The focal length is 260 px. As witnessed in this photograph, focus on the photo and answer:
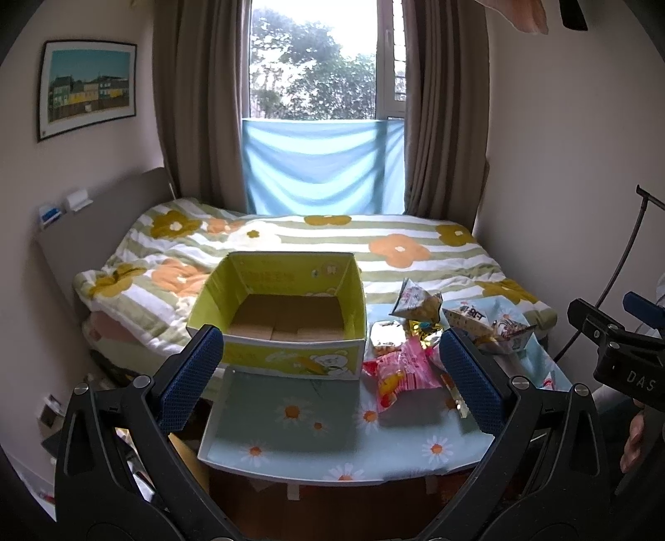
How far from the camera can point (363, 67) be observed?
1202mm

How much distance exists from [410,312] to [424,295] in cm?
5.1

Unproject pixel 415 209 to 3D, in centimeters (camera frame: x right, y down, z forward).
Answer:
(54.9, -30.3, 159.3)

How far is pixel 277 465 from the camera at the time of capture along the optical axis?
28.5 cm

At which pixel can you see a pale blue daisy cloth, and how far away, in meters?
[291, 420], 0.362 meters

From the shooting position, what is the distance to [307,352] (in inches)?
14.90

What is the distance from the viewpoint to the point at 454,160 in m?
1.349

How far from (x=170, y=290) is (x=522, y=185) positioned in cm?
164.6

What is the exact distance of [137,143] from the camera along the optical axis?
43.15 inches

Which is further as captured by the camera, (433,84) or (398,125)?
(398,125)

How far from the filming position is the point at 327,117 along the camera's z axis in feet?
4.647

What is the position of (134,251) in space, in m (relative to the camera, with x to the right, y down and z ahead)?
(-0.992, -0.019, 1.008)

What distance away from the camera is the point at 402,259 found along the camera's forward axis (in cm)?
117.9

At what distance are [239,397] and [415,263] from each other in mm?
964

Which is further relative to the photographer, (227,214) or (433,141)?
(227,214)

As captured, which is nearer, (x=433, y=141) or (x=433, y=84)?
(x=433, y=84)

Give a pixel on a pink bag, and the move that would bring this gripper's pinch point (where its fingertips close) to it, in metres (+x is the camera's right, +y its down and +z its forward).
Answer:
(401,371), offset (0.117, 0.157, 0.255)

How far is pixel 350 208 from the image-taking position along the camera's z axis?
176.7 cm

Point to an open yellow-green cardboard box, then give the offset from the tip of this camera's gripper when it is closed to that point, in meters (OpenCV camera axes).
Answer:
[287,316], offset (-0.101, 0.105, 0.441)

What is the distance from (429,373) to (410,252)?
34.64 inches
